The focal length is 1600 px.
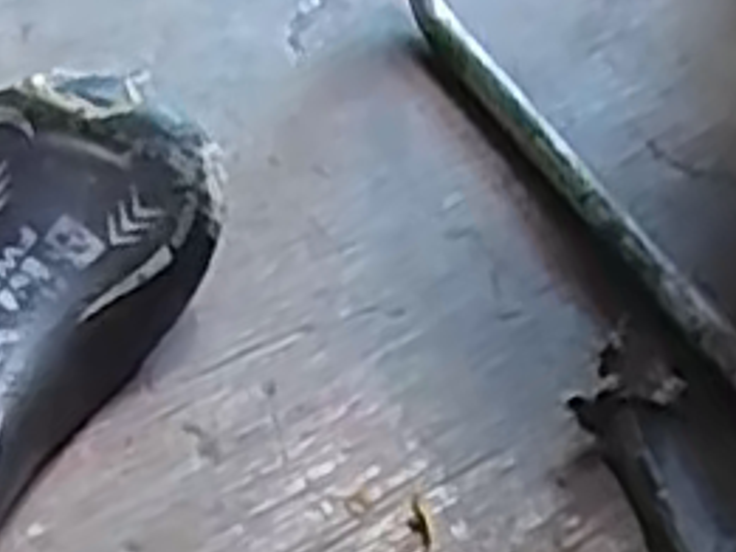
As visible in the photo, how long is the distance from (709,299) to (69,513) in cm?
31.3

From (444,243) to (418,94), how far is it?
0.364 ft

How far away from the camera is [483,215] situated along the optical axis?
32.51 inches

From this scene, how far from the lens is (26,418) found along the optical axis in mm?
679

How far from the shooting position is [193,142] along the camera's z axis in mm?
726

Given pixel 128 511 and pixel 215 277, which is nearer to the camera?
pixel 128 511

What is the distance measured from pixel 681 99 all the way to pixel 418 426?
28.0 centimetres

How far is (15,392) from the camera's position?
670 millimetres

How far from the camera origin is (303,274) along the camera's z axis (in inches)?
31.21

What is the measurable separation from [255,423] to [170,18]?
0.939ft

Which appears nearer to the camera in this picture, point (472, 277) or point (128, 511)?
point (128, 511)

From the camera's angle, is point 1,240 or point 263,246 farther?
point 263,246

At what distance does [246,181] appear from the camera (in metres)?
0.824

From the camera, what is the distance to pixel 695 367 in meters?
0.750

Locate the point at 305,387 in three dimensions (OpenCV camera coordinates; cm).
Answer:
(-2.9, 5.2, 74.7)

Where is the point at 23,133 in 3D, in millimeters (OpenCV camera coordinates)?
(-158, -66, 724)

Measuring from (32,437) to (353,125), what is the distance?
0.919 feet

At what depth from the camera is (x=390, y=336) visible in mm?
771

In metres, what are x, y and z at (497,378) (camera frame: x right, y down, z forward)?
(0.059, 0.048, 0.756)

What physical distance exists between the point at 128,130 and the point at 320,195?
13.9cm

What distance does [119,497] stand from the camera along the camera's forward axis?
695mm
